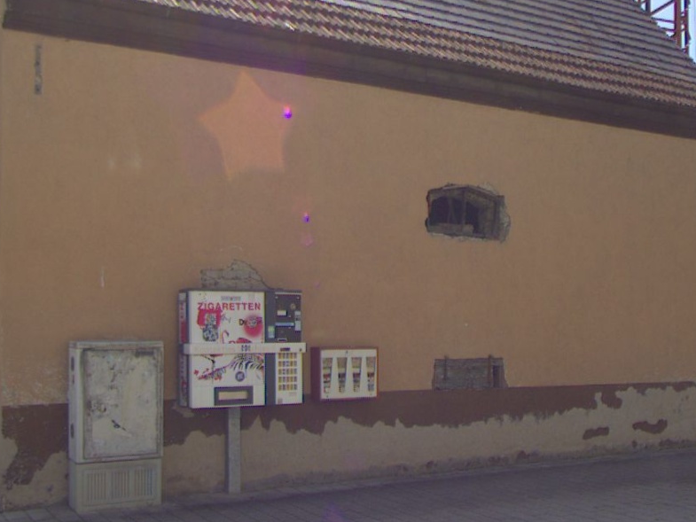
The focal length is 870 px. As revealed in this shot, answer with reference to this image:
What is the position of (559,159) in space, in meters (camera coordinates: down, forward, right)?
(-1.16, 10.61, 2.53)

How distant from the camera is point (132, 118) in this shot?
7933 millimetres

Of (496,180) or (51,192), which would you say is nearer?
(51,192)

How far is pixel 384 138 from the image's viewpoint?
9.33 m

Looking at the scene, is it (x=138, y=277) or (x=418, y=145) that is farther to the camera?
(x=418, y=145)

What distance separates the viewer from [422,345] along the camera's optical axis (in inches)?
370

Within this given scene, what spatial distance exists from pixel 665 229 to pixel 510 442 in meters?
3.64

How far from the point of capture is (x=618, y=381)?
10.9 metres

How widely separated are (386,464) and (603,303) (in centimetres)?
361

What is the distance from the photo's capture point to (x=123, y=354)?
293 inches

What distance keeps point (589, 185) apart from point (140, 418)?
6244mm

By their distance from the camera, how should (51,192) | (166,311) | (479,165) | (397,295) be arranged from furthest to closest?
(479,165) > (397,295) > (166,311) > (51,192)

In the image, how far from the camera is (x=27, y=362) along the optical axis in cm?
744

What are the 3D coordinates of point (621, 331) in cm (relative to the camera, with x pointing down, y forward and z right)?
(86, 1099, 341)

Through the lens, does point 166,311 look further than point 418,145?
No

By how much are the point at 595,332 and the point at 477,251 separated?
6.79ft

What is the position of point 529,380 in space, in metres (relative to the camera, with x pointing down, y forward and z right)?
(1.35, 10.18, 2.12)

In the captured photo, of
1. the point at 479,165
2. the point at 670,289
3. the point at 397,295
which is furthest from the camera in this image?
the point at 670,289

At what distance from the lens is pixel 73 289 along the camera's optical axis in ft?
24.8

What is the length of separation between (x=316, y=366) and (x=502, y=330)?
2550 mm

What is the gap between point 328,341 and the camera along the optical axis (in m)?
8.60

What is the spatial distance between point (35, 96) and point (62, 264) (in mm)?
1400

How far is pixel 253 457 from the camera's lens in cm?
832
